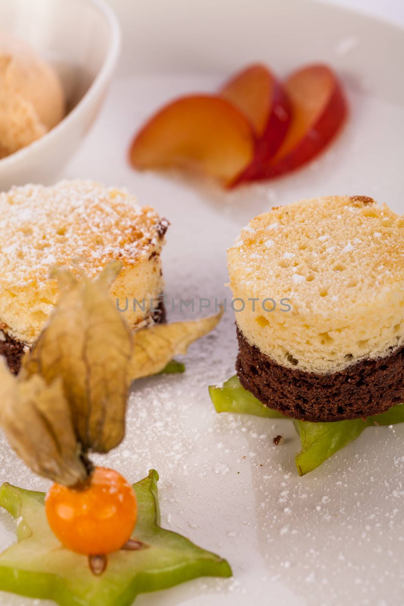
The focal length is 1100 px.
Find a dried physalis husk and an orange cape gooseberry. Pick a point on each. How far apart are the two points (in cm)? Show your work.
Dried physalis husk: pixel (86, 358), depth ~ 19.8 cm
Orange cape gooseberry: pixel (92, 513), depth ~ 20.3 cm
Difference in the image plane ~ 2.9 cm
Depth difference = 20.3 - 19.8 = 0.5 cm
Straight-line distance = sqrt(difference in the image plane**2 + depth difference**2) = sqrt(2.9**2 + 0.5**2) = 2.9 cm
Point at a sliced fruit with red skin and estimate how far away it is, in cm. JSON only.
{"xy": [196, 138], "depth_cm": 34.7}
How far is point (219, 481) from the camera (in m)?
0.236
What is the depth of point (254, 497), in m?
0.231
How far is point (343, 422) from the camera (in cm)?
23.8
